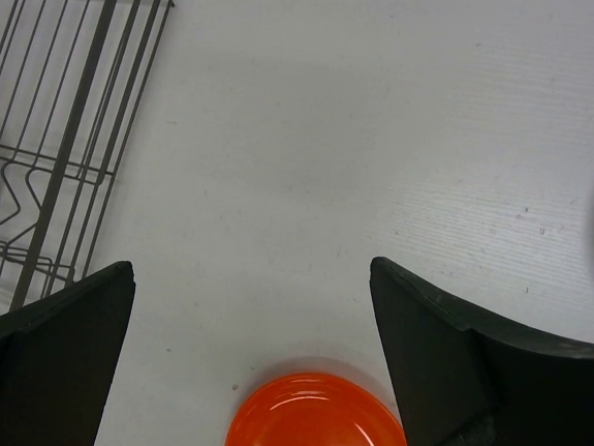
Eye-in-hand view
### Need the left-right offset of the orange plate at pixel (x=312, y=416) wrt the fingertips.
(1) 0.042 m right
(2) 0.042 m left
1

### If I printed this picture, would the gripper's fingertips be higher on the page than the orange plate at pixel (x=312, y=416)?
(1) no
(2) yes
2

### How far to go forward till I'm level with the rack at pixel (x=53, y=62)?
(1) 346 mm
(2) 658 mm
1

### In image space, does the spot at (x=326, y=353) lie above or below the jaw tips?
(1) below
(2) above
1

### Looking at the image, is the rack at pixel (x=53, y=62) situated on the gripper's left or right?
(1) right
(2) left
2

